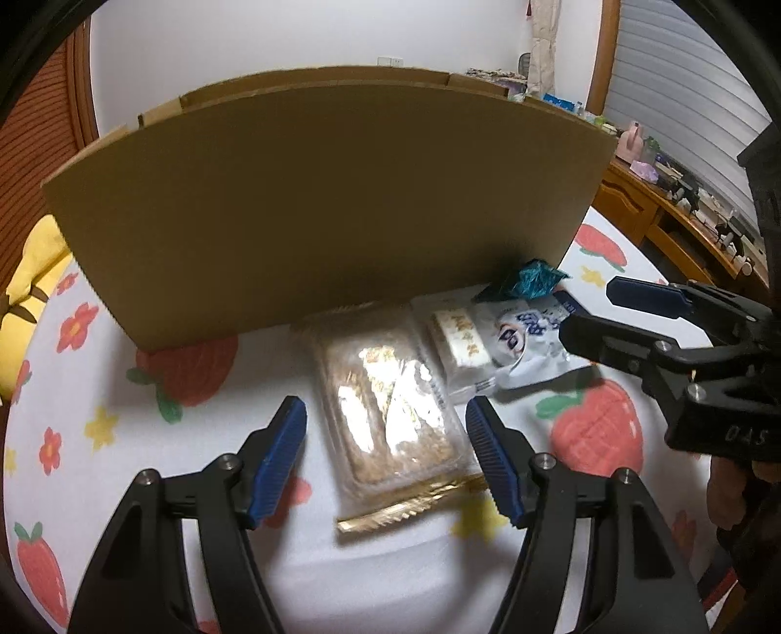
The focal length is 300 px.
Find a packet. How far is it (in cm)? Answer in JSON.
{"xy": [402, 450], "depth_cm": 10.6}
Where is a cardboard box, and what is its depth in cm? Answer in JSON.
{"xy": [258, 201], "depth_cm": 10.0}
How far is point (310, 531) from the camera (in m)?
0.097
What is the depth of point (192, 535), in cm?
8.5
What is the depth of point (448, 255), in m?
0.160
